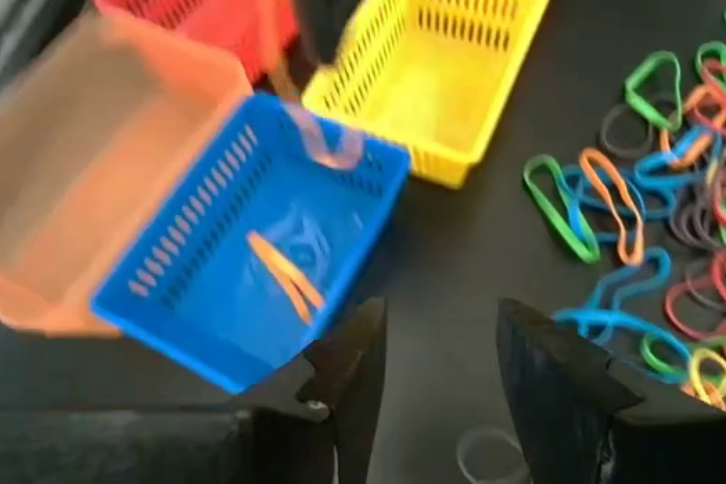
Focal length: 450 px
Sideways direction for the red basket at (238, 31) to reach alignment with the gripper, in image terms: right.
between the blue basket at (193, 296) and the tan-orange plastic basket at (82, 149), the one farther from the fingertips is the tan-orange plastic basket.
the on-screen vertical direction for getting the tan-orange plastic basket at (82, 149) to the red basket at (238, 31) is up
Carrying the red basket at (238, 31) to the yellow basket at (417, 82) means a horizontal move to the right in the frame.
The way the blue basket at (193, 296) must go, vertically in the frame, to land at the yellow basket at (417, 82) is up.
